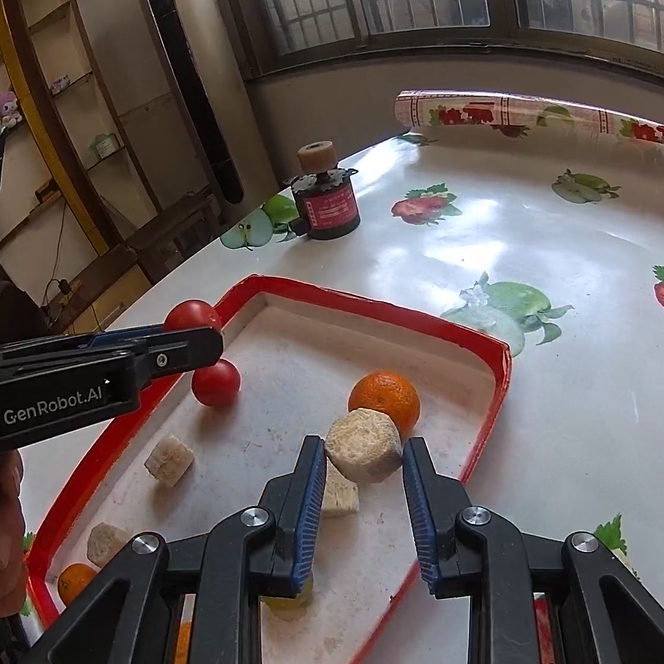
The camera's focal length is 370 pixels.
Of the small beige chunk at pixel (363,443) and the tray at pixel (277,323), the camera is farther from the tray.
The 3D distance between the small beige chunk at pixel (363,443) and the tray at pixel (277,323) comes to 18 centimetres.
